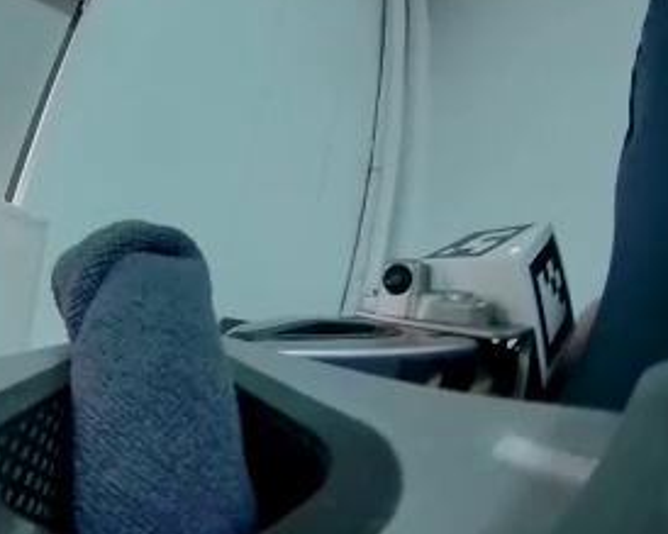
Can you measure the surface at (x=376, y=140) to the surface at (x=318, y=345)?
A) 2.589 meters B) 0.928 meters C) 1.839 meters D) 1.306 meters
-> D
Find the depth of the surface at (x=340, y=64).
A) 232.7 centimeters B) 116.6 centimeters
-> B
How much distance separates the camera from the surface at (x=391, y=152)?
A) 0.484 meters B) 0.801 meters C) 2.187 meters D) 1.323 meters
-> D
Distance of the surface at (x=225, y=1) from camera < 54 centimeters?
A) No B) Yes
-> A
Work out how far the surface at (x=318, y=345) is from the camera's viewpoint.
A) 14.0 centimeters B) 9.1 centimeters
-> A
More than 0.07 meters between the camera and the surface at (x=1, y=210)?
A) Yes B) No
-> A
